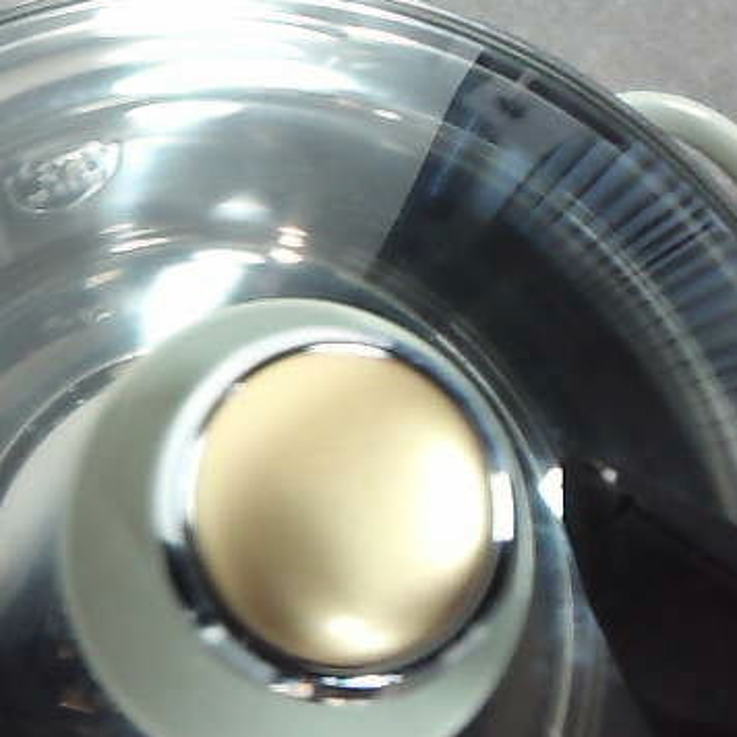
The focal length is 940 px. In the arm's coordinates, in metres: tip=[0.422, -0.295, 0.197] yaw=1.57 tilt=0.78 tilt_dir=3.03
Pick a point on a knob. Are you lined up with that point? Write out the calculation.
Knob: pixel (340, 510)
Where the gripper would land if lowered straight down: (246, 483)
Error right in the image: about 0.010 m
Error up in the image: about -0.007 m
Image right, in the arm's axes = (cos(yaw), sin(yaw)) = (cos(1.57), sin(1.57)) = (0.001, 1.000)
Image up, in the arm's axes = (-sin(yaw), cos(yaw)) = (-1.000, 0.001)
Move = error right * image right + error up * image up = 0.010 * (0.001, 1.000) + (-0.007) * (-1.000, 0.001) = (0.007, 0.010) m
New position = tip + move = (0.422, -0.295) + (0.007, 0.010) = (0.429, -0.285) m
Length of the move = sqrt(0.007^2 + 0.010^2) = 0.012 m
Lined up (within 0.02 m)? 0.012 < 0.02, so yes
